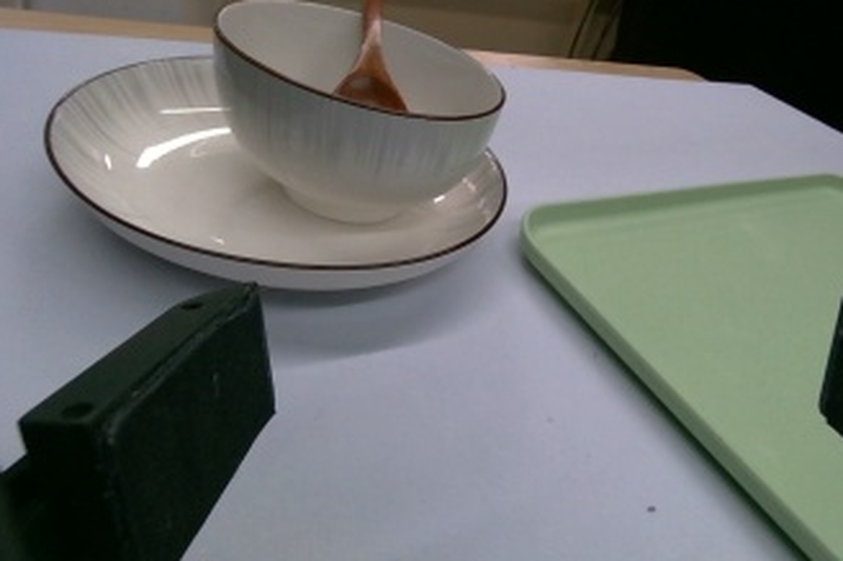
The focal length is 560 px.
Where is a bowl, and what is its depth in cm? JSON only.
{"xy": [361, 160], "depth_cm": 19.7}
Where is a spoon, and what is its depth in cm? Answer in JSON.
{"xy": [368, 88], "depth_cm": 25.2}
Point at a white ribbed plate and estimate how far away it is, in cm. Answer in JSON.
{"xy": [142, 147], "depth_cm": 24.4}
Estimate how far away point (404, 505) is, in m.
0.162
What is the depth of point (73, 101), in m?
0.220
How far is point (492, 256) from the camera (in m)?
0.270
